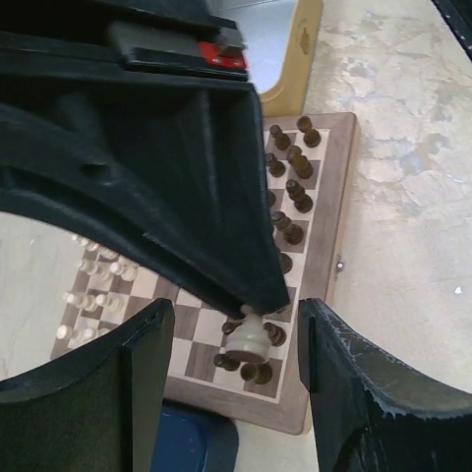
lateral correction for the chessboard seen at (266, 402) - 1 centimetre right
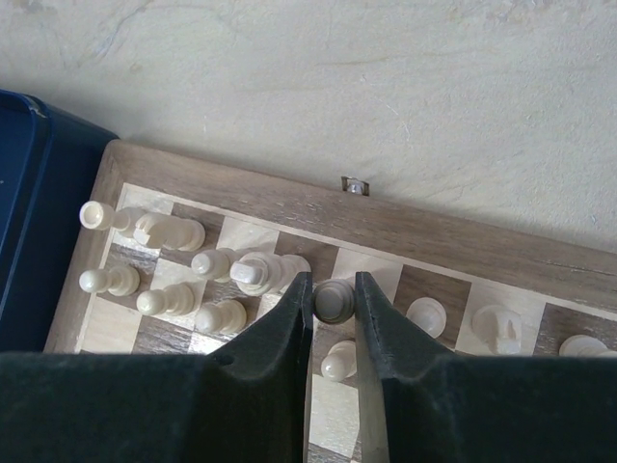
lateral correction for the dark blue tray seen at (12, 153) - 22 centimetres left
